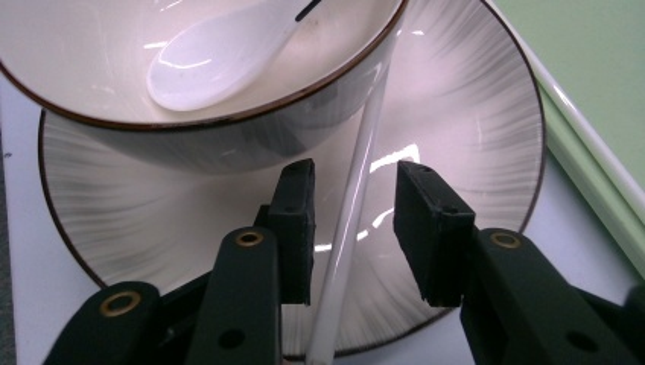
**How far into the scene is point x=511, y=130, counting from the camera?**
Around 0.128 meters

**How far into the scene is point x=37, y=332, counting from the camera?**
Around 0.123 meters

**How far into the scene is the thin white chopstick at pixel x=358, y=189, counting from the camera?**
Around 0.138 meters

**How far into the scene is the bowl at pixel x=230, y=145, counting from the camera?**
Around 0.078 meters

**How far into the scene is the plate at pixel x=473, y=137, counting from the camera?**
Around 0.140 meters

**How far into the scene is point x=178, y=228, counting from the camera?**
Around 0.128 meters

